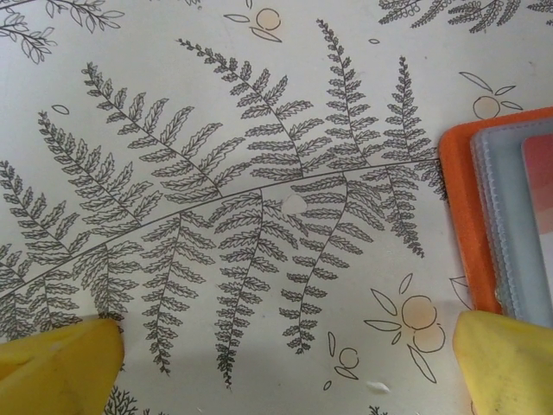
[INFO] lens-to-spot at pixel (375, 18) distance: 0.11 metres
[INFO] the spot at pixel (219, 98) or the spot at pixel (59, 335) farther away: the spot at pixel (219, 98)
[INFO] est. distance the spot at pixel (219, 98) to the spot at pixel (315, 59): 0.03 metres
[INFO] Euclidean the spot at pixel (106, 360)–the spot at pixel (537, 255): 0.12 metres
[INFO] camera depth of the spot at pixel (106, 360): 0.09 metres
[INFO] the spot at pixel (537, 255) camera range: 0.09 metres
[INFO] Distance (the spot at pixel (317, 309), the spot at pixel (59, 335)): 0.07 metres
[INFO] distance from camera to the spot at pixel (317, 309): 0.10 metres
